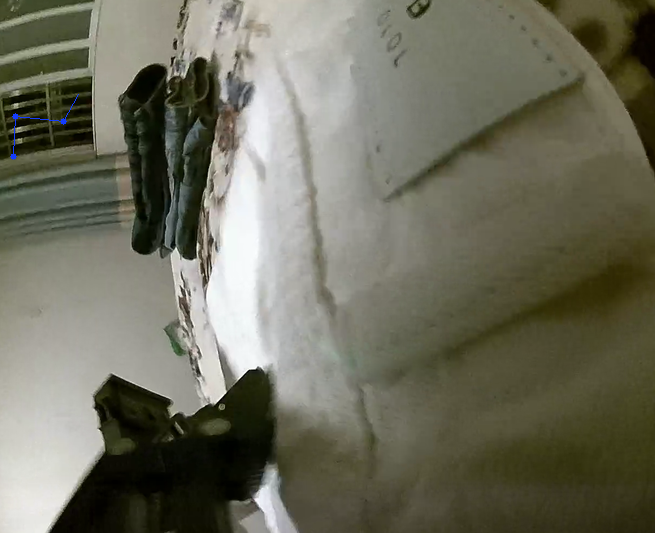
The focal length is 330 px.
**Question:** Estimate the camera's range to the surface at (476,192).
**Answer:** 7 centimetres

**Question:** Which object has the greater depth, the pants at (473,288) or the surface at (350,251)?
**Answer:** the surface at (350,251)

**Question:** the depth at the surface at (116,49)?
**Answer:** 122 centimetres

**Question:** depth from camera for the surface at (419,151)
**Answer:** 9 centimetres

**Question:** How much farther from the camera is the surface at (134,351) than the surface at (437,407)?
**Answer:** 174 centimetres

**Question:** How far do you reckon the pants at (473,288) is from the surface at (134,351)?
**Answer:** 224 centimetres

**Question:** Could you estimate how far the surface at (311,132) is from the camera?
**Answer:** 14 centimetres

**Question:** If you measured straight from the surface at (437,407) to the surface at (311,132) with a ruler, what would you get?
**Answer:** 12 centimetres

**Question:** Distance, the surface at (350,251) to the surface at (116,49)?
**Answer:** 198 centimetres

